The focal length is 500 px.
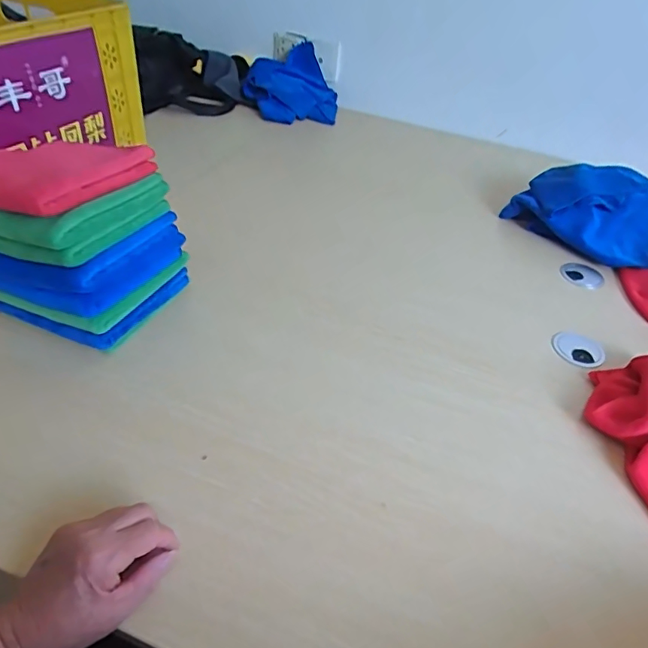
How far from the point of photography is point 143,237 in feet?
1.963

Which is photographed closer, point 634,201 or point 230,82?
point 634,201

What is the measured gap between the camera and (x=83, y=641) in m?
0.364

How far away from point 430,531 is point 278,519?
0.456 ft

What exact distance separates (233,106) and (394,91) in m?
0.566

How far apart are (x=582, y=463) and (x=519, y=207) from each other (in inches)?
22.22

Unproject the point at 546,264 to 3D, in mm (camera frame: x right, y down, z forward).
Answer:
(388, -102, 856)

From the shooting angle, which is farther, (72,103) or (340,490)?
(72,103)

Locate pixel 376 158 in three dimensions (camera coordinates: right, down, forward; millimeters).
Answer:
(115, -360, 1089)

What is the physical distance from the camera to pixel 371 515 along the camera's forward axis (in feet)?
1.527

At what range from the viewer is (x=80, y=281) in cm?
52.1

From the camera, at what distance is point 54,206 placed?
0.489 meters

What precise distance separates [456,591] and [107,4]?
84.4 cm

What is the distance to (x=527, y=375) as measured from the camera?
638mm

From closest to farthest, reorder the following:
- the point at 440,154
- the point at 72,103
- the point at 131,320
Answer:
the point at 131,320 → the point at 72,103 → the point at 440,154

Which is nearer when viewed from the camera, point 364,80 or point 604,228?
point 604,228

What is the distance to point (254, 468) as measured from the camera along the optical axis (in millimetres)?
496

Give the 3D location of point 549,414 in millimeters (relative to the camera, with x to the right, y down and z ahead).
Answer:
(265, 107, 578)

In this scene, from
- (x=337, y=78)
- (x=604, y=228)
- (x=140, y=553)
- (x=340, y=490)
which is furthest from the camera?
(x=337, y=78)

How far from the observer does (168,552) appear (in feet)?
1.355

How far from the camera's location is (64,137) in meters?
0.691

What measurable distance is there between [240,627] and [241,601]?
0.019m

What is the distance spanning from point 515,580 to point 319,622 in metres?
0.168
